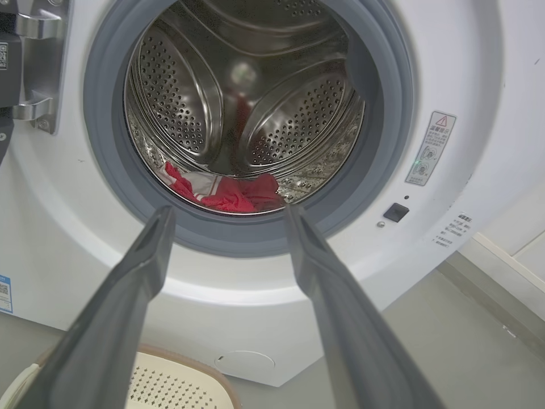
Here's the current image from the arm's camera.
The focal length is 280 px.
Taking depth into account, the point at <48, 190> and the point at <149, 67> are 409 millimeters apart.
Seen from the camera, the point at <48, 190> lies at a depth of 307 millimeters.
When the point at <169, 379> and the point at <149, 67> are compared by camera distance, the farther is the point at <149, 67>.
